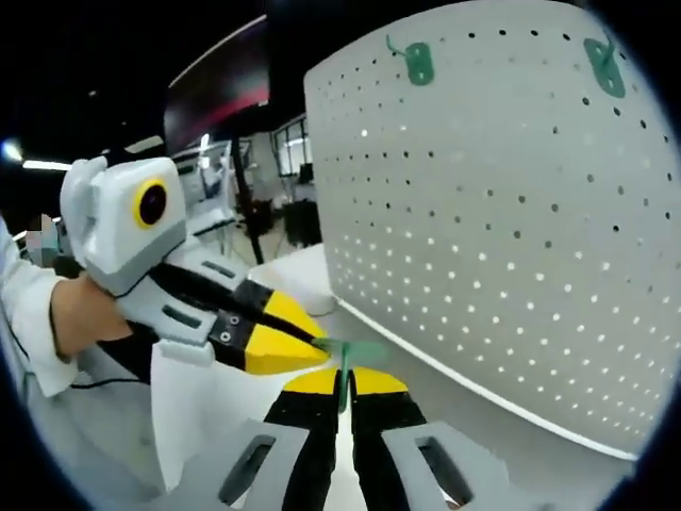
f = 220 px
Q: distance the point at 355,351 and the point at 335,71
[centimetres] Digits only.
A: 28.7
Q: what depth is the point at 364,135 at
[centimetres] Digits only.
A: 20.8
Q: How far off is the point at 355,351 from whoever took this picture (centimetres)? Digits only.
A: 12.8
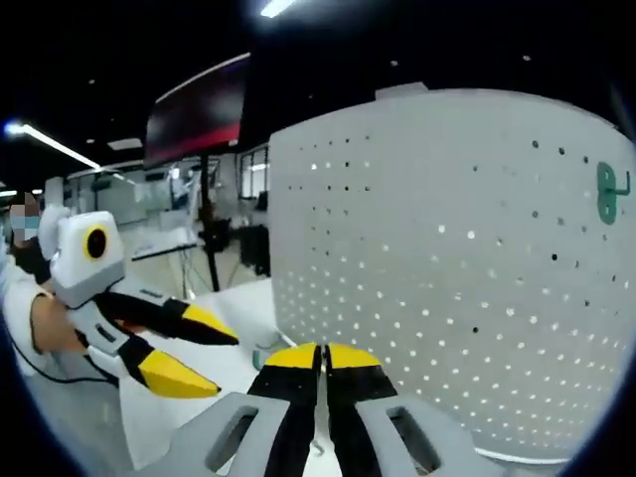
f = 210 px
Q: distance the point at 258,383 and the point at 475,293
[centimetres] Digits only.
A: 16.4
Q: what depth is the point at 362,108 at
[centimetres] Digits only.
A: 17.9
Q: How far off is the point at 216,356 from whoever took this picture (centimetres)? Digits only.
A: 31.2
